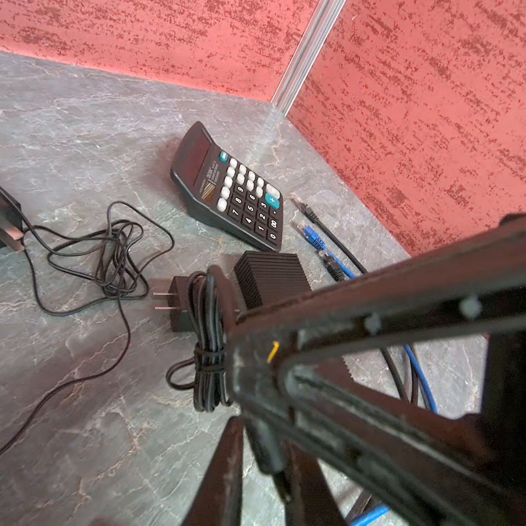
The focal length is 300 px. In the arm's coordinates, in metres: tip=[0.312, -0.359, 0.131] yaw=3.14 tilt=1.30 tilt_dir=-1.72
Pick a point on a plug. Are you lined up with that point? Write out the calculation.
Plug: pixel (267, 450)
Where the gripper would land if lowered straight down: (260, 432)
Error right in the image ≈ -0.010 m (as if seen from straight overhead; perspective puts the point's pixel right of the landing spot)
Error up in the image ≈ -0.011 m
Image right, in the arm's axes = (cos(yaw), sin(yaw)) = (cos(3.14), sin(3.14)) = (-1.000, 0.002)
Image up, in the arm's axes = (-sin(yaw), cos(yaw)) = (-0.002, -1.000)
Move = error right × image right + error up × image up = -0.010 × (-1.000, 0.002) + (-0.011) × (-0.002, -1.000) = (0.010, 0.011) m
Target = tip + move = (0.312, -0.359) + (0.010, 0.011) = (0.322, -0.348) m
Distance to move = √(0.010² + 0.011²) = 0.015 m
Lined up (within 0.02 m)? 0.015 < 0.02, so yes
